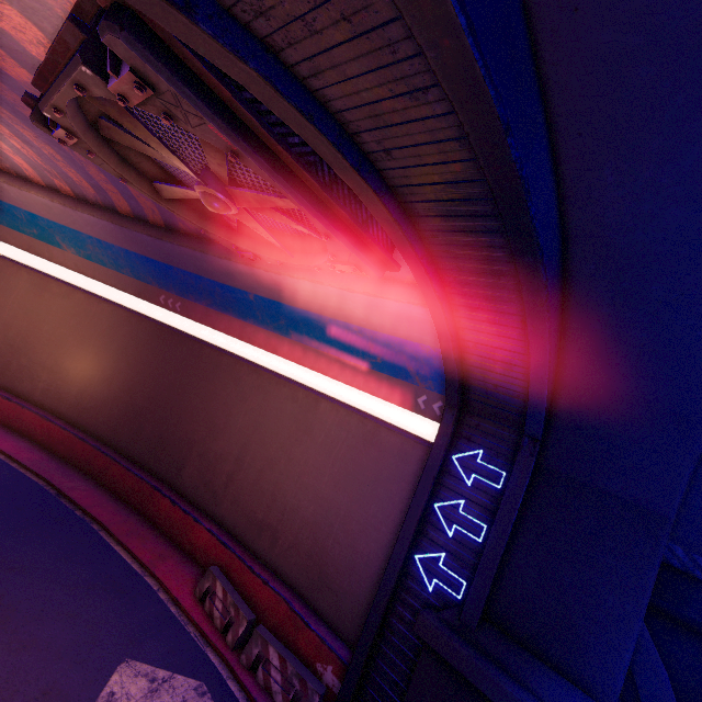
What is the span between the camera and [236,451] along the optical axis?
1446 cm

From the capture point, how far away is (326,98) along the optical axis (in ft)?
13.4

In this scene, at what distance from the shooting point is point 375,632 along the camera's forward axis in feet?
30.5

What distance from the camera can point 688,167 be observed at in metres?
3.79

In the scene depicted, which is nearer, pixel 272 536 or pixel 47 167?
pixel 272 536

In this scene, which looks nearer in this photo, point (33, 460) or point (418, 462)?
point (418, 462)

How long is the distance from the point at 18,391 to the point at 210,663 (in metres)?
17.1

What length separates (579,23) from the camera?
2961 millimetres

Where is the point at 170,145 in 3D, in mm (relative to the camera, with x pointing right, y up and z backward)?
(-3482, 3969, -6773)

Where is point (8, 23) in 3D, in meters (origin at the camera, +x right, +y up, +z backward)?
(-5.42, 5.17, -5.55)

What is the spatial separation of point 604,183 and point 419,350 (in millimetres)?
6356

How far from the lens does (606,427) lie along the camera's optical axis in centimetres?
754

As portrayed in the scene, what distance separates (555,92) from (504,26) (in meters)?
1.17

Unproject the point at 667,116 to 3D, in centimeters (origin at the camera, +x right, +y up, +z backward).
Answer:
(308, 228, -341)

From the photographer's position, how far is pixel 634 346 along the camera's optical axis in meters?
6.36

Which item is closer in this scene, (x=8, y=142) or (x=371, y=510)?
(x=371, y=510)

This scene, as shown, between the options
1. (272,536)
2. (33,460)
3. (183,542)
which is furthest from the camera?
(33,460)

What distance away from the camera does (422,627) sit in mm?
8320

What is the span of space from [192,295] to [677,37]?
16638mm

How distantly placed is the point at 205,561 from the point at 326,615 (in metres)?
5.14

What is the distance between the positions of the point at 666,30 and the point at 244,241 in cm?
890

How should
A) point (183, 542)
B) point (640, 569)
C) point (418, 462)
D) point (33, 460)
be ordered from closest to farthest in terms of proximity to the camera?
point (640, 569), point (418, 462), point (183, 542), point (33, 460)

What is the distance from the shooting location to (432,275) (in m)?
6.99
